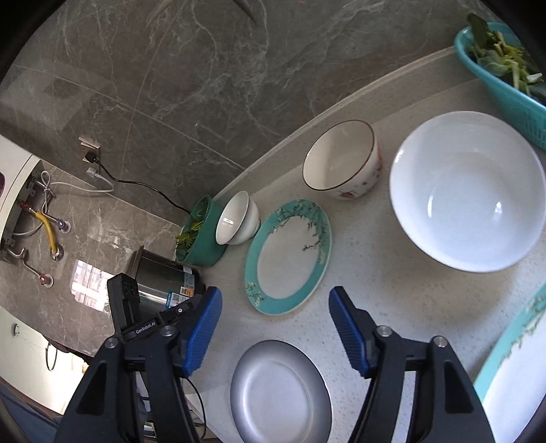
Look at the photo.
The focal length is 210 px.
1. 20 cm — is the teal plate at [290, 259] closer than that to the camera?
no
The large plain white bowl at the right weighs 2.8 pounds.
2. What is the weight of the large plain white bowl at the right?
2.8 pounds
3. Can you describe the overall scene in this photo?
A black robot gripper with blue pads reaches over a speckled light countertop set with bowls and plates. Containers of leafy greens sit near a grey marbled tile wall, and a black appliance stands at the left. Beyond it are a wall socket with a plug, pipes with yellow fittings and part of a white unit.
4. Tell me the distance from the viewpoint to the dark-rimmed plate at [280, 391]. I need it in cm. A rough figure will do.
23
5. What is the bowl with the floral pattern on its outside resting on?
The floral-patterned bowl is resting on the speckled light countertop.
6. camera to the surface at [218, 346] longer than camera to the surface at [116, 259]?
no
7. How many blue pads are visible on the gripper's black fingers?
Two
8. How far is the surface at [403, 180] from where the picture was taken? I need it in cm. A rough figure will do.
16
